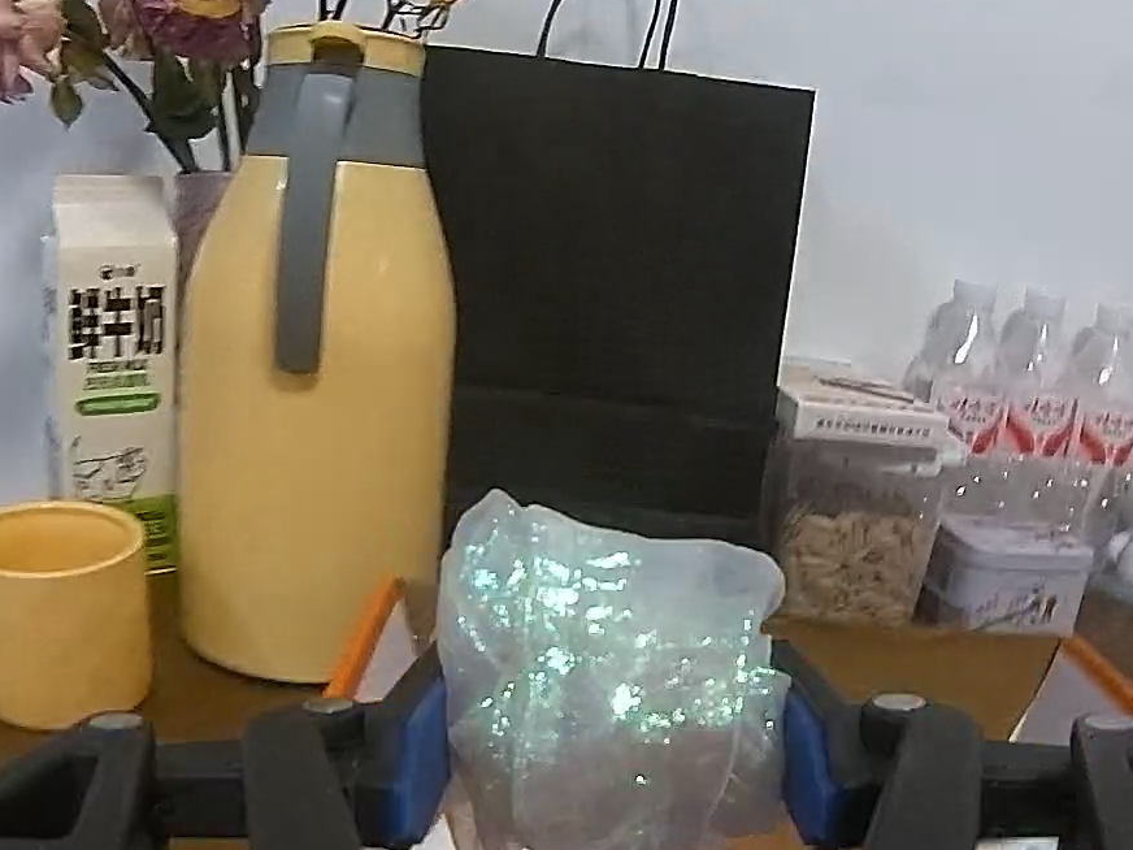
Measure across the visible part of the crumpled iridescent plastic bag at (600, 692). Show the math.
Physical size ≈ 4.7 cm
Edges: (444, 684), (783, 703)
Apparent size = √((783 - 444)² + (703 - 684)²) = 340 px
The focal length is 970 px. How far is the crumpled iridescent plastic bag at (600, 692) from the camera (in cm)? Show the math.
Depth = focal length × physical size / apparent size = 970 × 4.7 / 340 = 13.4 cm
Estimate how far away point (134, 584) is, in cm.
39.0
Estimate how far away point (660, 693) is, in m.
0.128
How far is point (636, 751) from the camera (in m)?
0.123
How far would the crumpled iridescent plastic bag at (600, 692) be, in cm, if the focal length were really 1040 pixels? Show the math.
Depth = focal length × physical size / apparent size = 1040 × 4.7 / 340 = 14.4 cm
